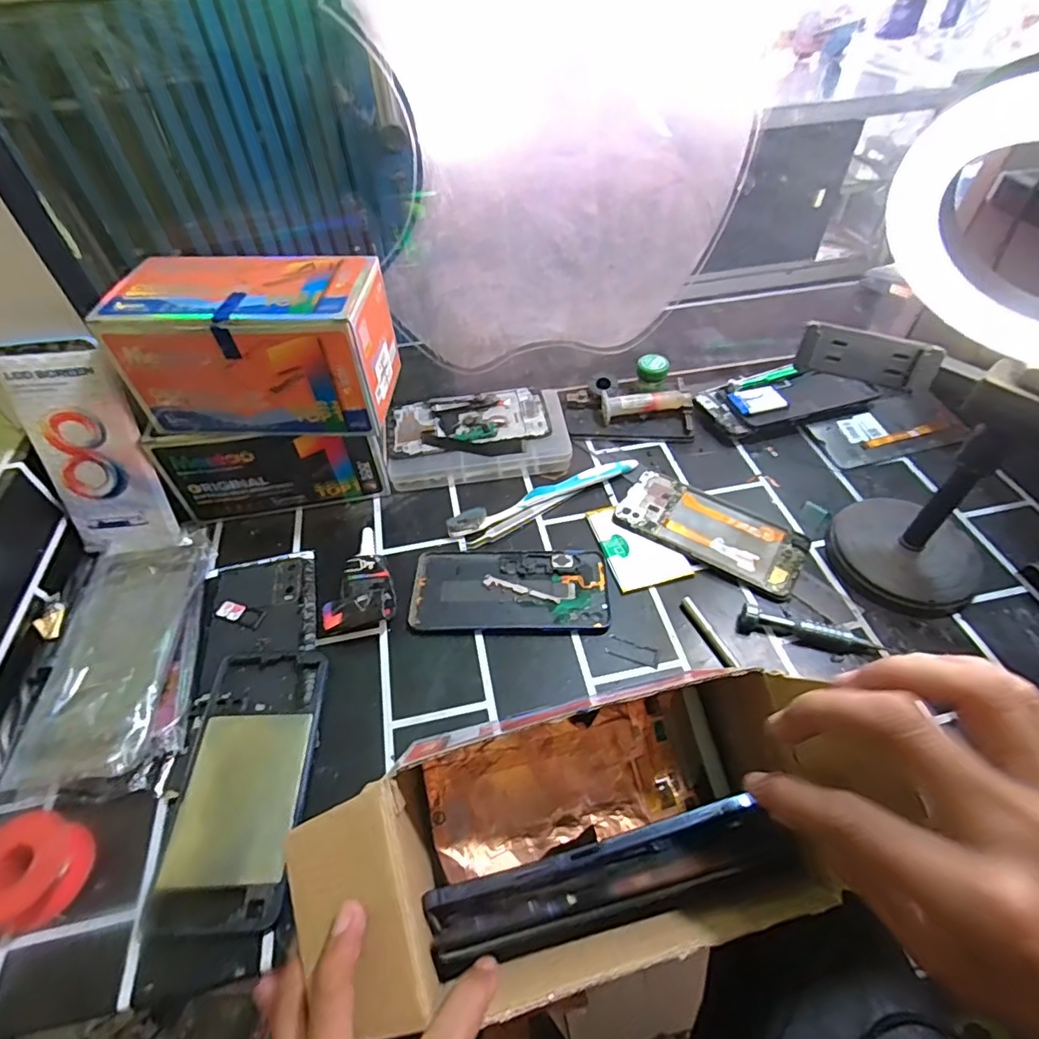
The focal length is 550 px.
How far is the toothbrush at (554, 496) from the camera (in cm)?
49.6
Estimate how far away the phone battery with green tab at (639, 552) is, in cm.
46.2
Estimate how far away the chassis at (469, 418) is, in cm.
53.4
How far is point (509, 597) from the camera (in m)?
0.438
